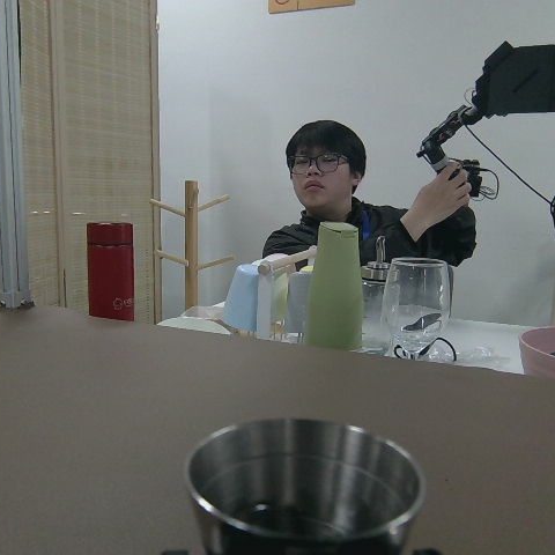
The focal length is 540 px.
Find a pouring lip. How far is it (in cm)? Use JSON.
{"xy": [407, 515], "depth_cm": 16.8}
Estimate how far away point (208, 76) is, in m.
2.62
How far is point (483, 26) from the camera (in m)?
2.16
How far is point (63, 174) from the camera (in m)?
1.59
